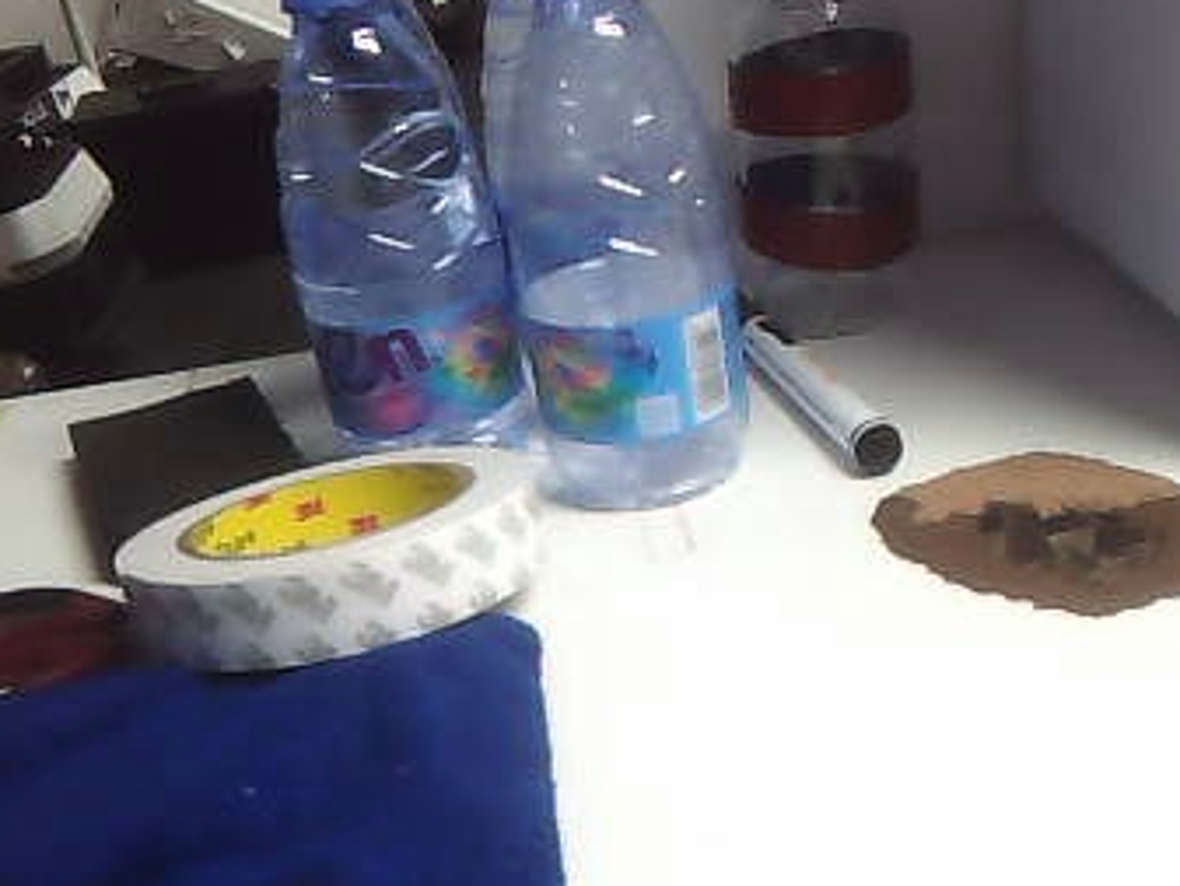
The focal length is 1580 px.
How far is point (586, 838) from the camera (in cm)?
36.5
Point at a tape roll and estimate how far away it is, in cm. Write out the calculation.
Pixel: (320, 562)
Edges: (135, 615), (533, 504)
Size in pixels = √((533 - 135)² + (615 - 504)²) = 413 px
Physical size ≈ 10.9 cm
Distance from the camera = focal length × physical size / size in pixels = 1580 × 10.9 / 413 = 41.7 cm
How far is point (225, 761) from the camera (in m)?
0.37
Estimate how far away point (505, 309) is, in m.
0.50
